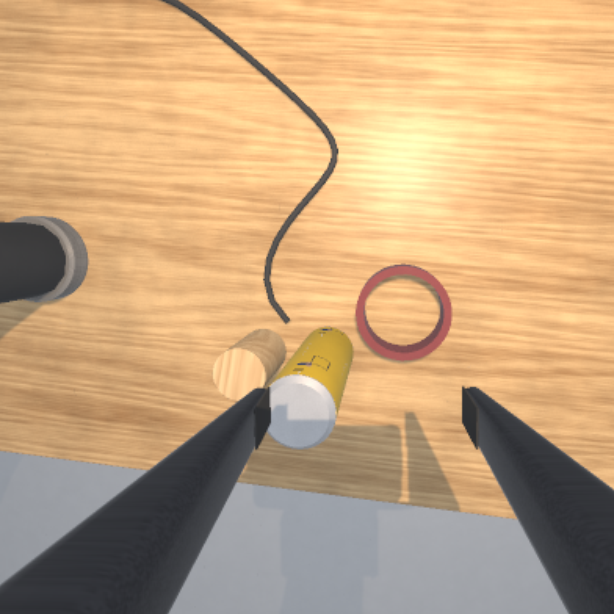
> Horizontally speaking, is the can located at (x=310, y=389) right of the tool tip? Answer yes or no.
no
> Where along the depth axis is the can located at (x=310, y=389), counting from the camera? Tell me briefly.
About 239 mm from the camera.
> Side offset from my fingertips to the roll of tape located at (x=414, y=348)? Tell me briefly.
My estimate is 48 mm right.
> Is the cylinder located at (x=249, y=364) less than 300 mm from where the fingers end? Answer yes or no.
yes
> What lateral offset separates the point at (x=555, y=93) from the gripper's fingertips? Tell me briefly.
Best guess: 178 mm right.
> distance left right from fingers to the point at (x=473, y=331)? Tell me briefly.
Looks like 110 mm right.
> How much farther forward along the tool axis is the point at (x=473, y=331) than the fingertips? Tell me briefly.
223 mm.
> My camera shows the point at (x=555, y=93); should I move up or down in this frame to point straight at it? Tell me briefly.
Up, in the camera frame.
